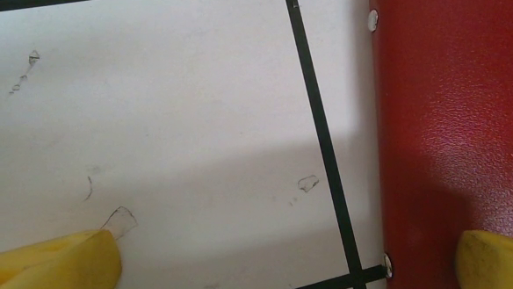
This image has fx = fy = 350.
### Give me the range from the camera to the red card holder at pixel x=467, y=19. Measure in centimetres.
About 9.6 cm.

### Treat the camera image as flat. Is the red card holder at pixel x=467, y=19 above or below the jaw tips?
The red card holder at pixel x=467, y=19 appears above the jaw tips in the camera image.

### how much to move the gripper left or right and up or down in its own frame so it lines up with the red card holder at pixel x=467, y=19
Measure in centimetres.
Move the gripper 5.1 cm right and 5.5 cm up.

